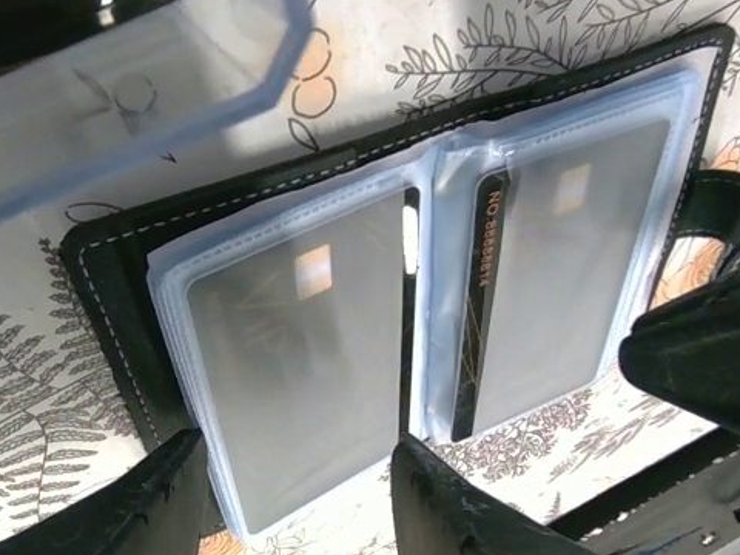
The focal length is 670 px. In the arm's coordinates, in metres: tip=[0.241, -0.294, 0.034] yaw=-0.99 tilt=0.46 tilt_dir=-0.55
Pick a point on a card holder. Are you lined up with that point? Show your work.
Card holder: at (255, 213)
Spot straight below the gripper: (276, 411)
Offset right in the image ≈ -0.002 m
Offset up in the image ≈ 0.050 m
Image right, in the arm's axes = (cos(yaw), sin(yaw)) = (cos(-0.99), sin(-0.99)) = (0.549, -0.836)
Image up, in the arm's axes = (-sin(yaw), cos(yaw)) = (0.836, 0.549)
Move = offset right × image right + offset up × image up = -0.002 × (0.549, -0.836) + 0.050 × (0.836, 0.549) = (0.041, 0.029) m
New position = tip + move = (0.241, -0.294) + (0.041, 0.029) = (0.282, -0.265) m
Length of the move = √(0.041² + 0.029²) = 0.050 m
Lined up (within 0.02 m)? 0.050 ≥ 0.02, so no
